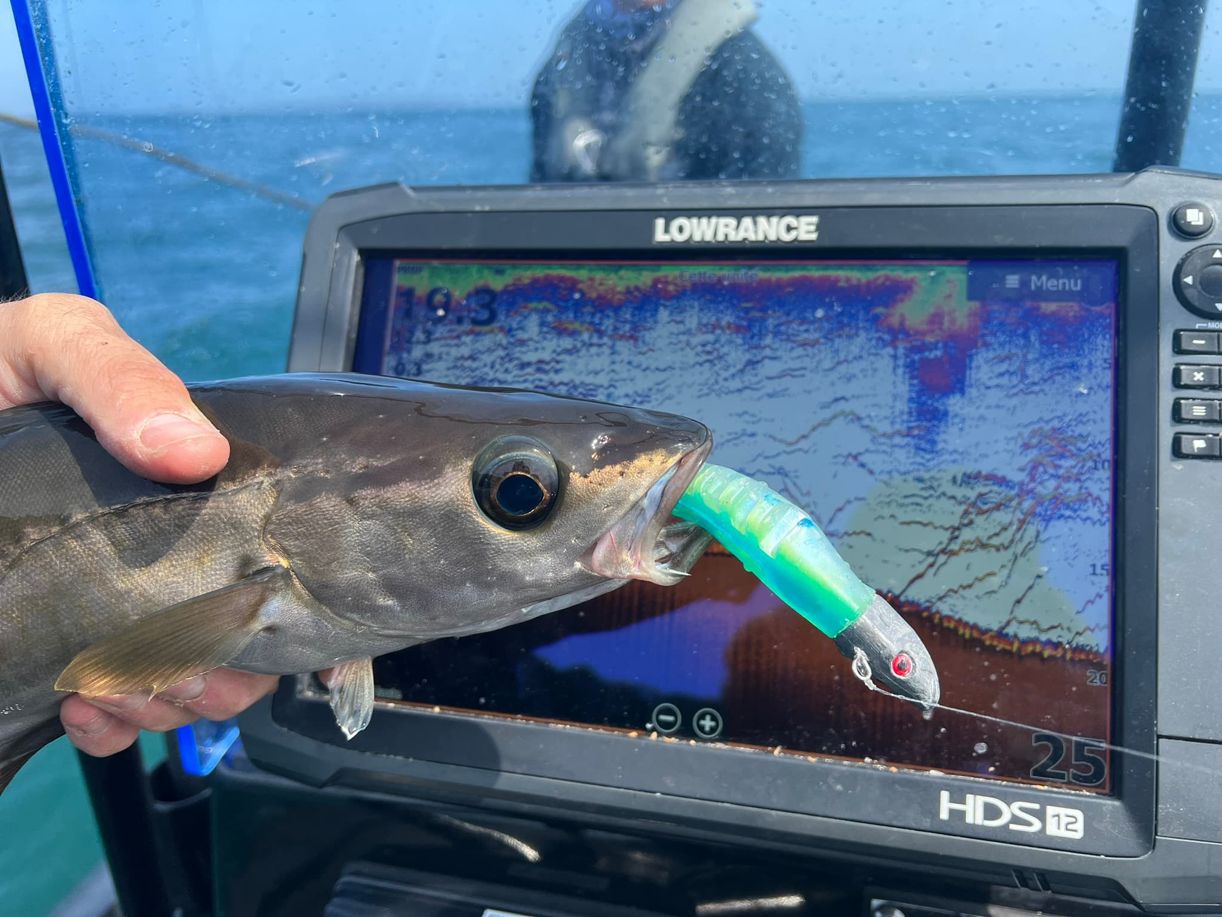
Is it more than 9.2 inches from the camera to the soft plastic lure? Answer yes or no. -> Yes
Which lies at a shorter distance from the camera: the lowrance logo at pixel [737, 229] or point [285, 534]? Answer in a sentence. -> Point [285, 534] is in front.
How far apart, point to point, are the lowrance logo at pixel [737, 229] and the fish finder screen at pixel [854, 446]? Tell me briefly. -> Roughly 3.5 inches in a straight line.
